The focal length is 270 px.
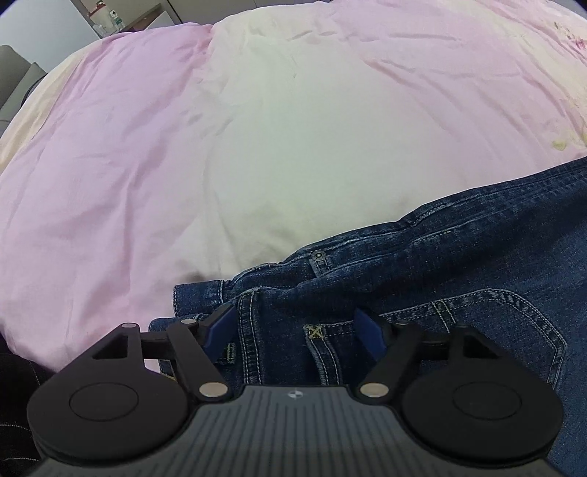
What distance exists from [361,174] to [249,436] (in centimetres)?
19.8

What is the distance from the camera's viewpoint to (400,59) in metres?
0.262

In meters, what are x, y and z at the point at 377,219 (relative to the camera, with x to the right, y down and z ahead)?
(0.058, -0.019, 0.188)

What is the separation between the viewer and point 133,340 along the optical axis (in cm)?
7.9

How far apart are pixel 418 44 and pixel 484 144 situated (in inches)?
7.85

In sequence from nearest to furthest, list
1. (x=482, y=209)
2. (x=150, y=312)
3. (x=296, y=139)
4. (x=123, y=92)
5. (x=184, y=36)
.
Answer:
(x=482, y=209)
(x=150, y=312)
(x=296, y=139)
(x=123, y=92)
(x=184, y=36)

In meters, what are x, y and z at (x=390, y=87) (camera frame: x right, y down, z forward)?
(0.101, -0.170, 0.245)

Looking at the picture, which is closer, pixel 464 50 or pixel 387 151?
pixel 387 151

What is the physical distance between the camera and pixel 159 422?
0.046 metres

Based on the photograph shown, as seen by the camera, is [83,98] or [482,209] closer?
[482,209]

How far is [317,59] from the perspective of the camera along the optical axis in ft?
0.977

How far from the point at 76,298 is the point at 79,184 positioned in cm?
13.9

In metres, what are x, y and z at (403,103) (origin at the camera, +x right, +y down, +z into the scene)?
(0.107, -0.143, 0.232)

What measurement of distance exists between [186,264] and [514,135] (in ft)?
1.057

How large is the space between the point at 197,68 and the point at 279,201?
346mm

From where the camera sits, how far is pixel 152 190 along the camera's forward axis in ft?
0.808

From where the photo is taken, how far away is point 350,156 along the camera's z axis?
0.219 meters

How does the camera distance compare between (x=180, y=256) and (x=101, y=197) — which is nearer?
(x=180, y=256)

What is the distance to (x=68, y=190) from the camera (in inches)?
9.39

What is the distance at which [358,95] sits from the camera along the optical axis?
0.250m

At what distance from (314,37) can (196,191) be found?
0.306 meters

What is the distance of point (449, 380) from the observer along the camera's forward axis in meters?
0.058

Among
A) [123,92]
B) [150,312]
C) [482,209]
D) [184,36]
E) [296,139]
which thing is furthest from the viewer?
[184,36]
